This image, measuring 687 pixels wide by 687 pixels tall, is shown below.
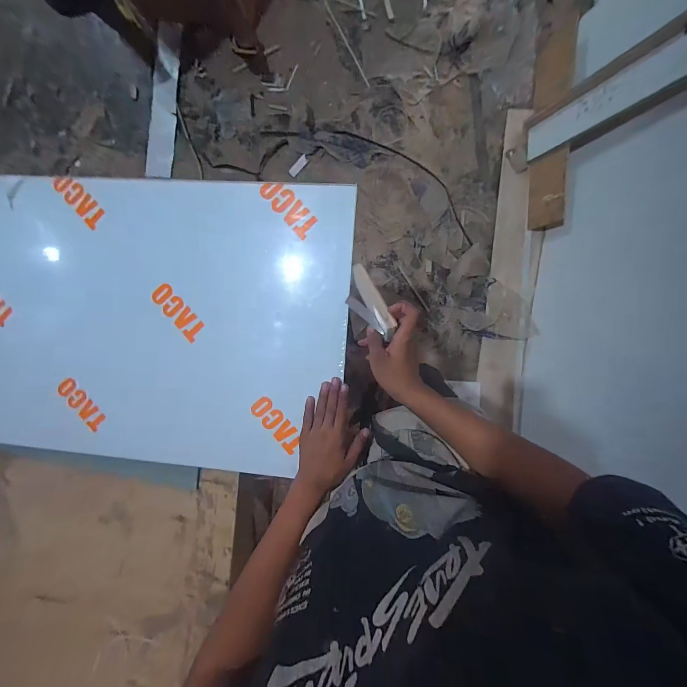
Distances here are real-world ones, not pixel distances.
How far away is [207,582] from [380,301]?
65.5 cm

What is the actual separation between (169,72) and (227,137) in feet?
1.33

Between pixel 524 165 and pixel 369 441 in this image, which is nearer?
pixel 369 441

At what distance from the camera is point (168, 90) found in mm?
1359

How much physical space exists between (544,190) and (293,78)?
3.672 feet

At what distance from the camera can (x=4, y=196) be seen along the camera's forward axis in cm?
56.9

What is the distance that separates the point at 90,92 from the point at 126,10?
374mm

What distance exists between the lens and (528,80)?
1140mm

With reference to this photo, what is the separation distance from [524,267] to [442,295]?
32.7 cm

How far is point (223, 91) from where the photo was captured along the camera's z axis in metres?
1.33

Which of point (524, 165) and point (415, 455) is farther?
point (524, 165)

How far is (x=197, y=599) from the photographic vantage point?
0.61 metres

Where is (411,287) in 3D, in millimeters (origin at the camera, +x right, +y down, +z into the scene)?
(283, -234, 1280)

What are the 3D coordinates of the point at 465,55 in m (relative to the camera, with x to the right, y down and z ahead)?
(0.473, -1.116, 1.184)

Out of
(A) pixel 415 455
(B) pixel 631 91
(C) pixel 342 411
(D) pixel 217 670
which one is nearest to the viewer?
(D) pixel 217 670

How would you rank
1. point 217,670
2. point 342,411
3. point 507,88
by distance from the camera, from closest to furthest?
1. point 217,670
2. point 342,411
3. point 507,88

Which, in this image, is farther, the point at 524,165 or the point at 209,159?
the point at 209,159

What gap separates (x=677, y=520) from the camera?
0.24 meters

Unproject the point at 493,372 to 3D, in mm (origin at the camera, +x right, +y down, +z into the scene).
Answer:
(611, 117, 1250)

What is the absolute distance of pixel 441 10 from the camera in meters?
1.18

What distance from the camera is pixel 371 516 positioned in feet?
1.12

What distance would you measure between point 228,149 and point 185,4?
0.61m

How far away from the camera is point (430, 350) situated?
1312 mm
